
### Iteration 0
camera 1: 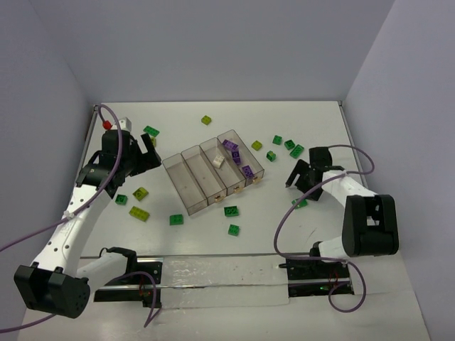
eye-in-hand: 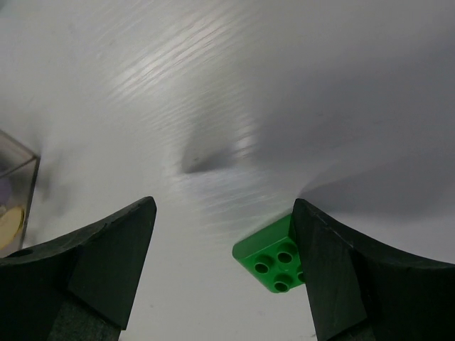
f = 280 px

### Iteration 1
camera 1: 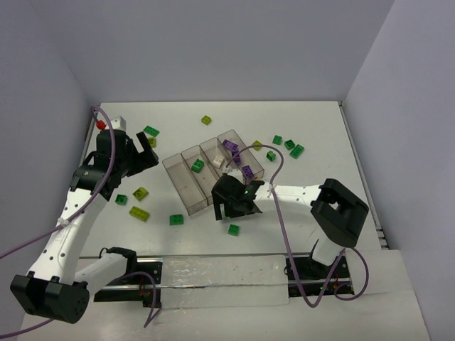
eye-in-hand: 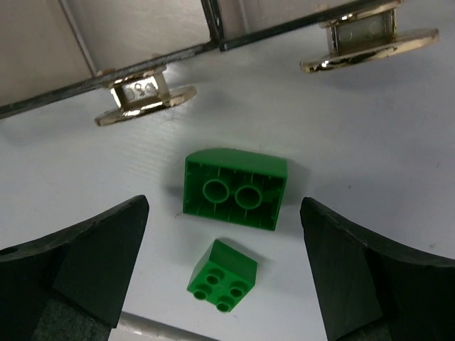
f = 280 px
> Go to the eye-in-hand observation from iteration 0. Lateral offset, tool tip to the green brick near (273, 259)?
1.1 inches to the right.
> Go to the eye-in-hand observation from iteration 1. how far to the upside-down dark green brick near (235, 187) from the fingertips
0.7 inches.
